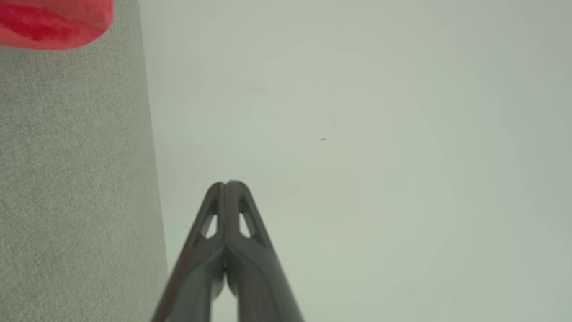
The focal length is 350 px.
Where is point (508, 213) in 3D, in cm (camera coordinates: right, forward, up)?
(31.9, 55.8, -7.8)

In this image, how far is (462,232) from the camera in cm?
56.8

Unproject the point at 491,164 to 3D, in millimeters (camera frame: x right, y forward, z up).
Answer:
(282, 537, -6)

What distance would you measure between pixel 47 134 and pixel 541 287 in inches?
28.12

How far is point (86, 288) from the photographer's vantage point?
0.814 feet

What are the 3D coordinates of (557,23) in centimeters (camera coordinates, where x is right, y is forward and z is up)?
(33.0, 48.8, 16.8)

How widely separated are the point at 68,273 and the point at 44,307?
1.29 inches

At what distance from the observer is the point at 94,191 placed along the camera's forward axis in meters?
0.272

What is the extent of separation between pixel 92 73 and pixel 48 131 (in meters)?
0.080

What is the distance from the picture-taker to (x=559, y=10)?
19.07 inches

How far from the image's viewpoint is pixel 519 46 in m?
0.493

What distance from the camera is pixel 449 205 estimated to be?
55.5 centimetres

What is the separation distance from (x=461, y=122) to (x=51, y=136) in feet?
1.620

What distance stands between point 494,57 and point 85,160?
498 mm

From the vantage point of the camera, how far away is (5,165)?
0.169m

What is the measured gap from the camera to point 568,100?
518 millimetres

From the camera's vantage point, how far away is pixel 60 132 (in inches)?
8.88
